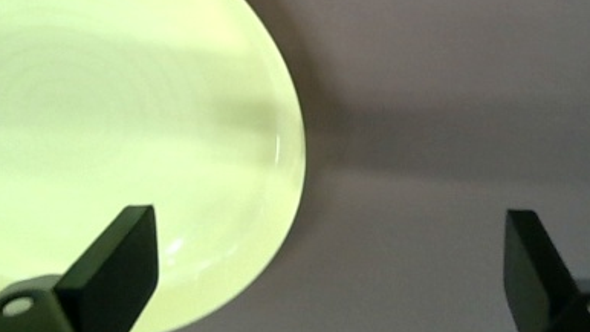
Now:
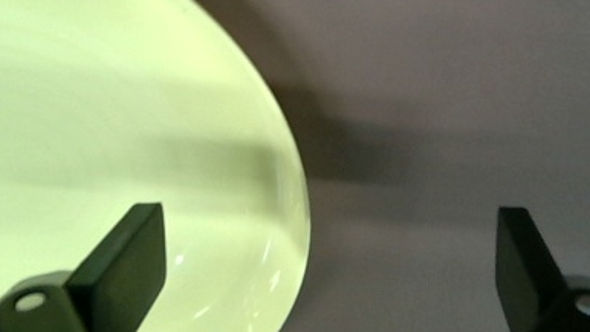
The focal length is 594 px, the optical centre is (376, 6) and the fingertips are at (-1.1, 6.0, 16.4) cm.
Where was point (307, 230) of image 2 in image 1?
[304, 173]
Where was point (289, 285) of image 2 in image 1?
[287, 217]
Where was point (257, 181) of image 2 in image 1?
[265, 138]
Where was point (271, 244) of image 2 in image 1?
[275, 185]
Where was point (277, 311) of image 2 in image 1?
[277, 237]
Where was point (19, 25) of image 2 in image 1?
out of view
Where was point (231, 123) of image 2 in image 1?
[248, 87]
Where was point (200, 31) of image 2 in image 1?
[228, 7]
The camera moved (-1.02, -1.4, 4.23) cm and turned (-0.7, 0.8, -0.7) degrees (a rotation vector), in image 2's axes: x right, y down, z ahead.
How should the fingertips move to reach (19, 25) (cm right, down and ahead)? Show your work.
Match in image 1: out of view, so can't triangulate
Depth by eye ≈ 16.1 cm
Right of the camera = (x − centre x) × depth / focal length = (19 − 376) × 16.1 / 594 = -9.7 cm
Down from the camera = (y − centre y) × depth / focal length = (25 − 6) × 16.1 / 594 = 0.5 cm
Offset = (right, down, depth) − fingertips = (-9.7, 0.5, 16.1) − (-1.1, 6.0, 16.4) = (-8.6, -5.5, -0.3) cm
Is that point where the fingertips would close? no
